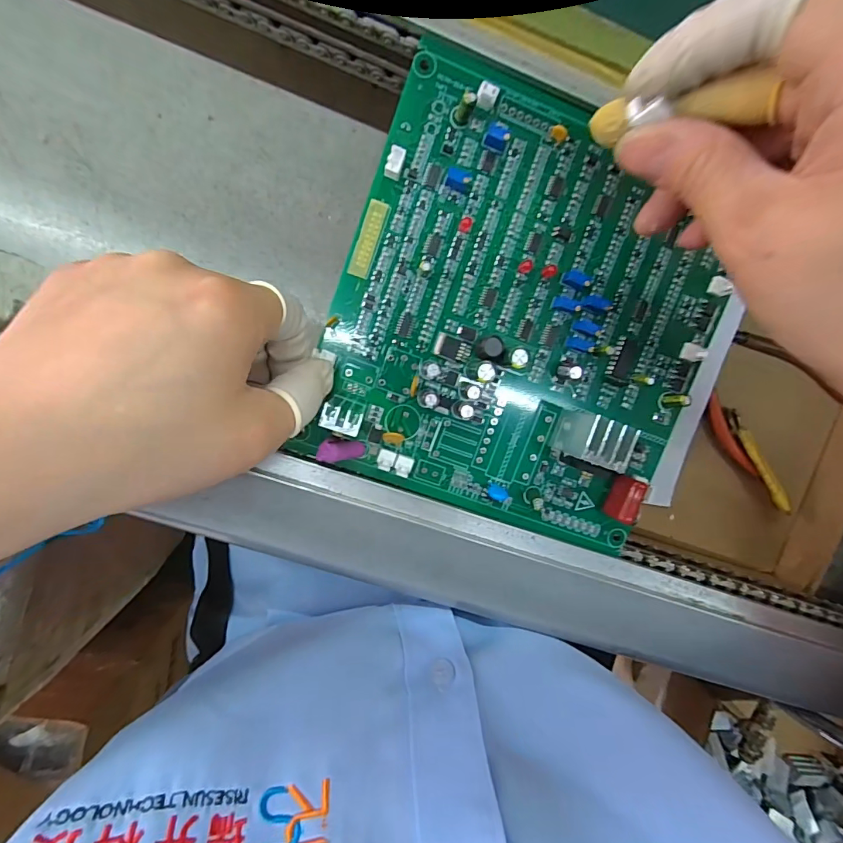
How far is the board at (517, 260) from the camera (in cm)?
20.8
